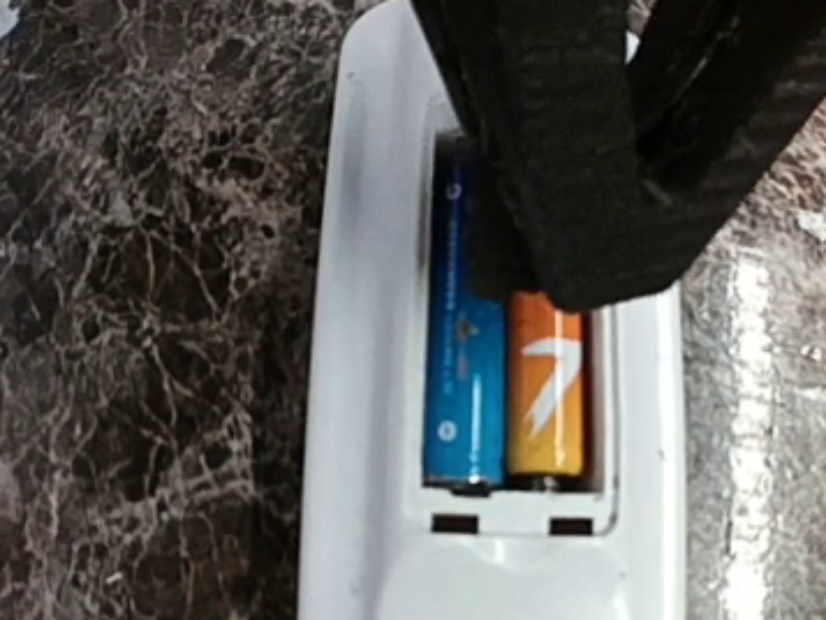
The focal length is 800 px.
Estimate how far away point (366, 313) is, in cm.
9.6
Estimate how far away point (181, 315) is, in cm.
11.1
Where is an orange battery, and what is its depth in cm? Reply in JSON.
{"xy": [544, 447], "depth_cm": 9.4}
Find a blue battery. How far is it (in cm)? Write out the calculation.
Pixel: (468, 327)
Opposite edges: (465, 156), (465, 489)
Apparent size = 489 - 156 = 333 px
True size ≈ 4.2 cm
Depth = focal length * true size / apparent size = 800 * 4.2 / 333 = 10.1 cm
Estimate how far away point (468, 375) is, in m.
0.10
